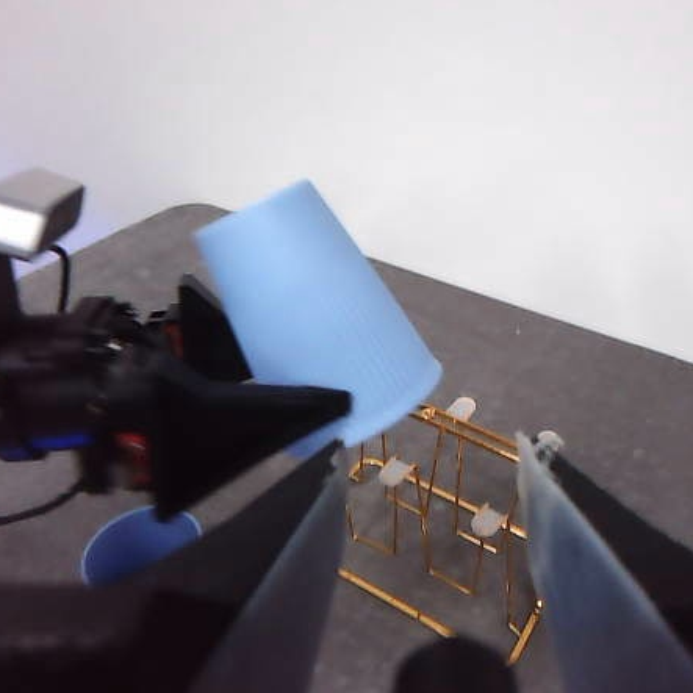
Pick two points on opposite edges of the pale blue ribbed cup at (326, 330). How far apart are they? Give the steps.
Physical size ≈ 12.4 cm
Opposite edges: (261, 200), (377, 432)
Size in the image = √((377 - 261)² + (432 - 200)²) = 259 px
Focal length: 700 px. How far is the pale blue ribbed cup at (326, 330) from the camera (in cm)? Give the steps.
Distance = focal length × physical size / size in the image = 700 × 12.4 / 259 = 33.5 cm
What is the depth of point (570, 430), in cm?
78.4
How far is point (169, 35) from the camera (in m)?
1.025
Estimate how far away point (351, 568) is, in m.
0.629
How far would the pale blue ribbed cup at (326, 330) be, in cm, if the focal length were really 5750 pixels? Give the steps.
Distance = focal length × physical size / size in the image = 5750 × 12.4 / 259 = 275.3 cm
